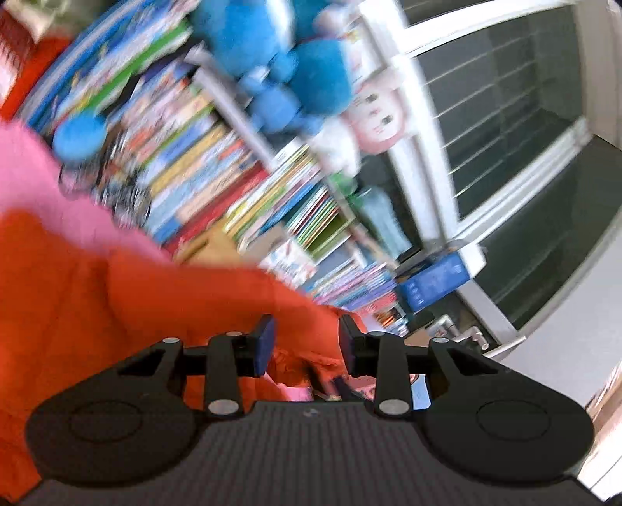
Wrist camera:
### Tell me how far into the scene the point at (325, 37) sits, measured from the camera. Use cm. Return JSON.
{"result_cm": 34.2}

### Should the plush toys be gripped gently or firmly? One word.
Gently

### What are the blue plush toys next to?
The blue plush toys are next to the row of books, by the window.

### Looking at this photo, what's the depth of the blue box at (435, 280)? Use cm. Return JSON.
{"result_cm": 75.3}

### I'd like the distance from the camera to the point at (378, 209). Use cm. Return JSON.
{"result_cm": 67.0}

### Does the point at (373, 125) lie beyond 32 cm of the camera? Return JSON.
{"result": true}

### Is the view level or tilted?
Strongly tilted

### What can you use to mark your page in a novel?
A bookmark

